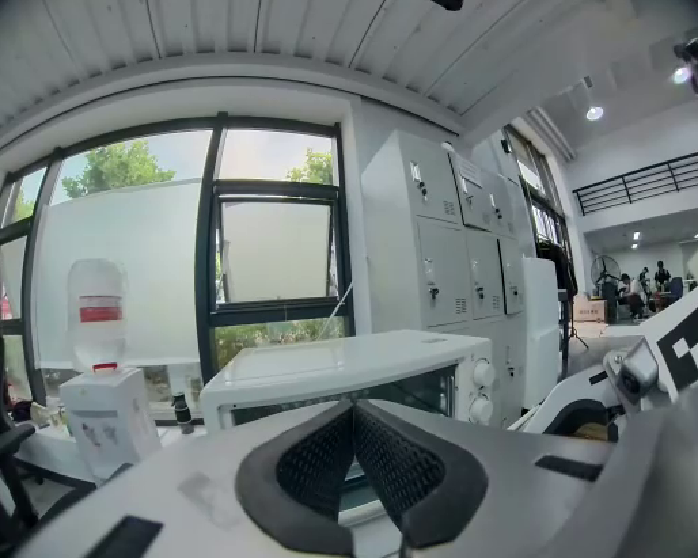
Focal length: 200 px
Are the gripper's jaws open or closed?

The fingers look closed, with their tips meeting.

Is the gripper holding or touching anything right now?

No, there is nothing between the gripper's fingers.

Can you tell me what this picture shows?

A wide-angle view over a gripper with black textured fingers shows a white toaster oven in front of grey lockers, with a water dispenser by large windows and people working in the background.

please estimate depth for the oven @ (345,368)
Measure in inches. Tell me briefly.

Close to 8.9 inches.

